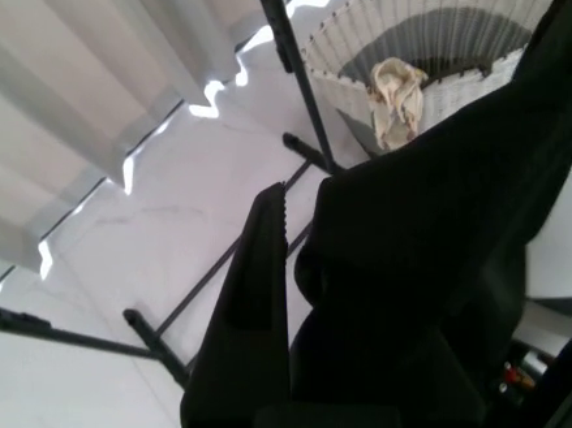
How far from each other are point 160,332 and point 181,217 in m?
0.356

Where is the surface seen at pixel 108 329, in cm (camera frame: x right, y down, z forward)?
(-52.6, 34.4, 122.7)

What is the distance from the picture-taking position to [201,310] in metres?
1.174

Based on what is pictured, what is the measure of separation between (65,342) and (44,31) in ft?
2.609

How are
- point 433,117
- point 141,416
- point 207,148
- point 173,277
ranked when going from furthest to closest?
point 207,148, point 173,277, point 141,416, point 433,117

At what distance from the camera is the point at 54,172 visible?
51.83 inches

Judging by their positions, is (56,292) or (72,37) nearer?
(72,37)

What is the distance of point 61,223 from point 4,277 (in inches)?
10.40

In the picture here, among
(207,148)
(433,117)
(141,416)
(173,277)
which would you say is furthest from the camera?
(207,148)

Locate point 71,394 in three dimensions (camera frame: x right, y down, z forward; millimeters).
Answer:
(-613, 517, 1169)

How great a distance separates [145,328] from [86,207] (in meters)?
0.527

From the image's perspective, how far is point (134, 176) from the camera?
4.731 feet

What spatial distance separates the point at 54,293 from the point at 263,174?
0.782 meters

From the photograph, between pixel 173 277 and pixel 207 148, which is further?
pixel 207 148

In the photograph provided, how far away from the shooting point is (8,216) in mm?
1298

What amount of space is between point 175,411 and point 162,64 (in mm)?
1022

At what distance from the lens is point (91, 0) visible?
1088 mm

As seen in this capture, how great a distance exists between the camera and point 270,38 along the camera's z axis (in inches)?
60.62

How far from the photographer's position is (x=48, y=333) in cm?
73.7

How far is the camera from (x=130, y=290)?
4.136ft

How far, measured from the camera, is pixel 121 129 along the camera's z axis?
1409mm

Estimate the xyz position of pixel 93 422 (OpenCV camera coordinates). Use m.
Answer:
(-0.525, 0.567, 1.119)

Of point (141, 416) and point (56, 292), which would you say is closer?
point (141, 416)
